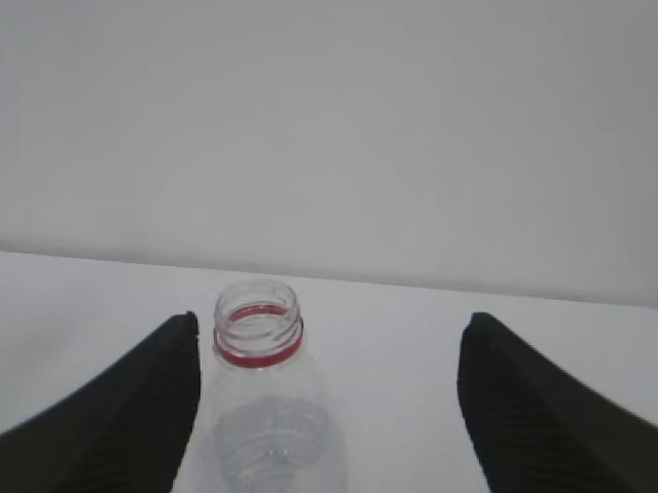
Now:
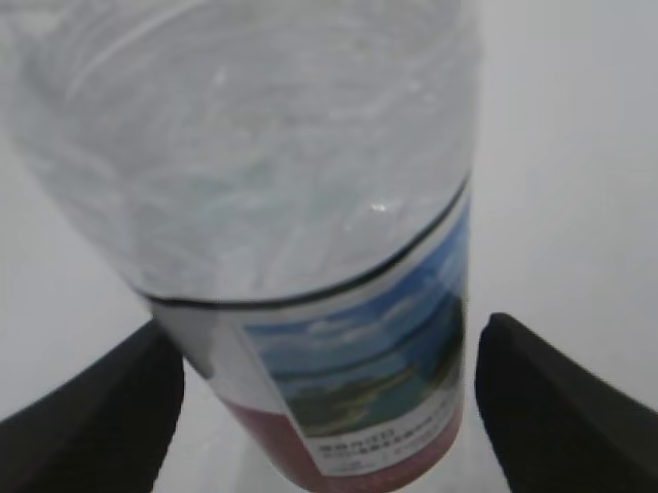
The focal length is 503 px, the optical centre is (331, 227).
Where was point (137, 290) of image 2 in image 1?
out of view
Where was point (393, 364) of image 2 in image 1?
out of view
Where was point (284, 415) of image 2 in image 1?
out of view
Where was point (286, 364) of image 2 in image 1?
out of view
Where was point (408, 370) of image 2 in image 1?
out of view
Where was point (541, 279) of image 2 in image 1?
out of view
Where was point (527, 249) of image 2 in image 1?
out of view
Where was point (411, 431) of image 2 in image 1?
out of view
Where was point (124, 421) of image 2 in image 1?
on the gripper
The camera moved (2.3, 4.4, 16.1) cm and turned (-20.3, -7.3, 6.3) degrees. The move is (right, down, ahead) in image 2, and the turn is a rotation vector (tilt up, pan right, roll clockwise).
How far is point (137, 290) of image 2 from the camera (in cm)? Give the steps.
Match in image 1: out of view, so can't triangulate
Estimated depth ≈ 22.9 cm
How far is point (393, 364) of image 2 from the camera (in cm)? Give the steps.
Match in image 1: out of view, so can't triangulate
Estimated depth ≈ 8.3 cm
